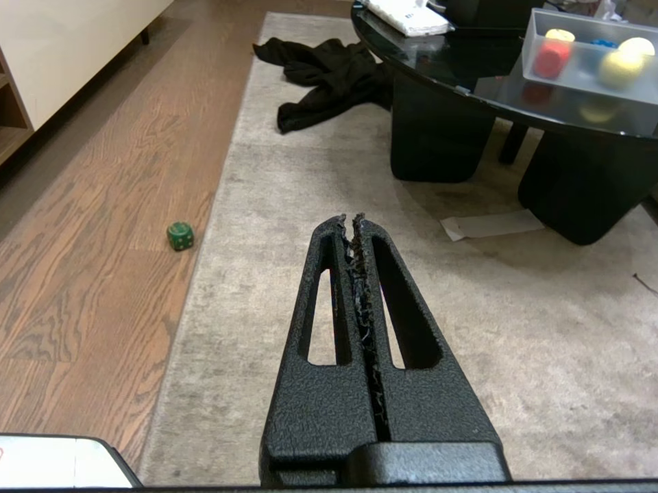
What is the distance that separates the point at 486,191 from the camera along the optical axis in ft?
4.145

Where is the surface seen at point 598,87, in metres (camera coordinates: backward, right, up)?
(-0.778, 0.450, 0.266)

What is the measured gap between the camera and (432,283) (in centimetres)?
99.6

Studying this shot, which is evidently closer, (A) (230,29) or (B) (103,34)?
(B) (103,34)

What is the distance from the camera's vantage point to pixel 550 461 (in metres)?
0.742

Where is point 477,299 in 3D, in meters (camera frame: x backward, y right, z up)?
(-0.977, 0.311, -0.112)

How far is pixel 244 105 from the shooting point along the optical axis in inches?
59.57

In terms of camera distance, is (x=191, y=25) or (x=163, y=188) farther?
(x=191, y=25)

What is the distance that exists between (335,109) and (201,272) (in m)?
0.797

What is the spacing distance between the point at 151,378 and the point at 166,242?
34.7 centimetres

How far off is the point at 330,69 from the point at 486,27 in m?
0.744

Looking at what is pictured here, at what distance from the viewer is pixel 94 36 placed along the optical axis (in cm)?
132.1

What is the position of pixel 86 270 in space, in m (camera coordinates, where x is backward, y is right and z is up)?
(-0.930, -0.517, -0.051)

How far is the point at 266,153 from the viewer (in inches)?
51.75

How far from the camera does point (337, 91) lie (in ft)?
4.839

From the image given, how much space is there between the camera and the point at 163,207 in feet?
3.603

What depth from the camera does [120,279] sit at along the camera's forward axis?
924 mm

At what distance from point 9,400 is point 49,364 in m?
0.080

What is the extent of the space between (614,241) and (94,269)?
123.2 centimetres

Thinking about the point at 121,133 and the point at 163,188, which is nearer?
the point at 163,188

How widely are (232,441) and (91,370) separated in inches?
11.33

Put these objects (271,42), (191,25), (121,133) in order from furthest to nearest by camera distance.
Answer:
(191,25) → (271,42) → (121,133)

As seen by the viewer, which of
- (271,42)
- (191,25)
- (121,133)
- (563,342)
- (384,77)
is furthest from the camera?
(191,25)
